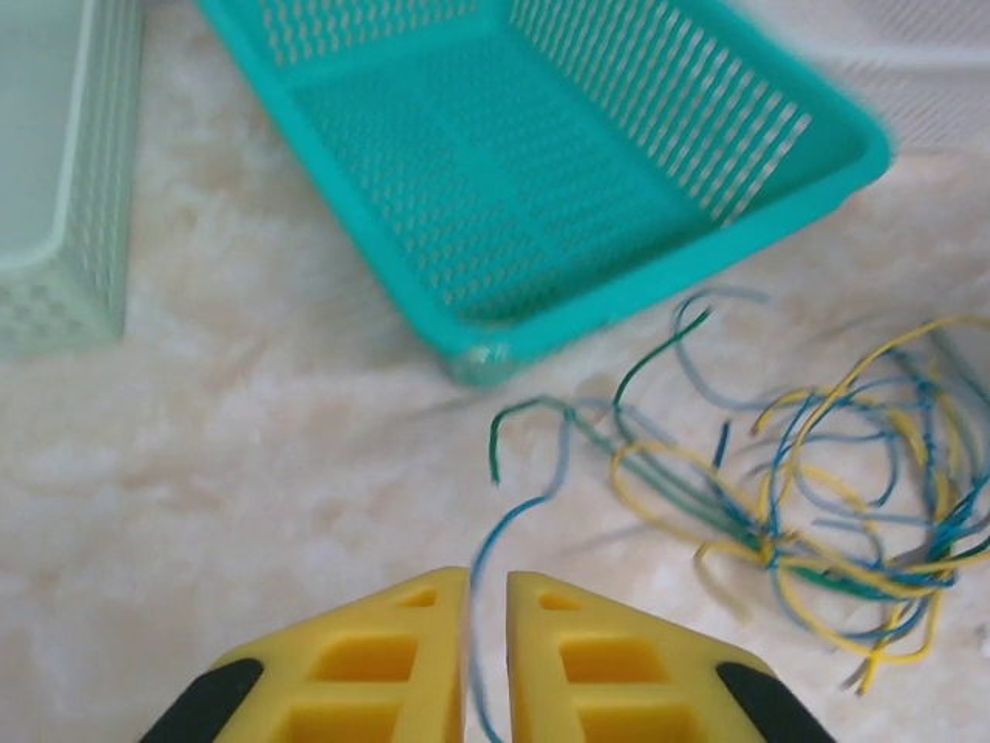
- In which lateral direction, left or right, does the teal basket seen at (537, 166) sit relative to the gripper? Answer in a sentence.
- Compared with the jaws, the teal basket seen at (537, 166) is off to the right.
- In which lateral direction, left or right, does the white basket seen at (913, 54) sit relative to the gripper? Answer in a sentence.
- Compared with the jaws, the white basket seen at (913, 54) is off to the right.
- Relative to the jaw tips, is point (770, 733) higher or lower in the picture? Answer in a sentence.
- Point (770, 733) is lower in the picture.
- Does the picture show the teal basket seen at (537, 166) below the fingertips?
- No.
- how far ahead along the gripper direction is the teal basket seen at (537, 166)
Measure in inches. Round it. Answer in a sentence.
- Counting only the direction the gripper points, the teal basket seen at (537, 166) is ahead of the jaw tips by 14 inches.
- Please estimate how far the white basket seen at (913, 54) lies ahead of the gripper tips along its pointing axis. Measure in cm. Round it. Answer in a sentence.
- The forward distance from the fingertips along the gripper's axis to the white basket seen at (913, 54) is 30 centimeters.
